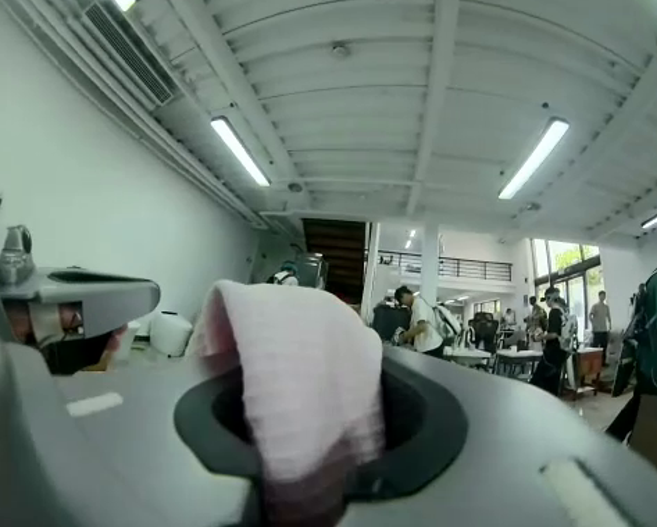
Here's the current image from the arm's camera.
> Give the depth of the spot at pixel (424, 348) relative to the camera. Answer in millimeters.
2076 mm.
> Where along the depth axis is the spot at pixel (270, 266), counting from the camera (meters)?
4.752 m.
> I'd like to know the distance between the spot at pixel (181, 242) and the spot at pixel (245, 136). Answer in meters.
1.836 m.
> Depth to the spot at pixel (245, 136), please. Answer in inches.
85.9 in.
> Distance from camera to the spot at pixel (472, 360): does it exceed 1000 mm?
Yes.
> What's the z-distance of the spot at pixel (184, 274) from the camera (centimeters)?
290.2 cm.
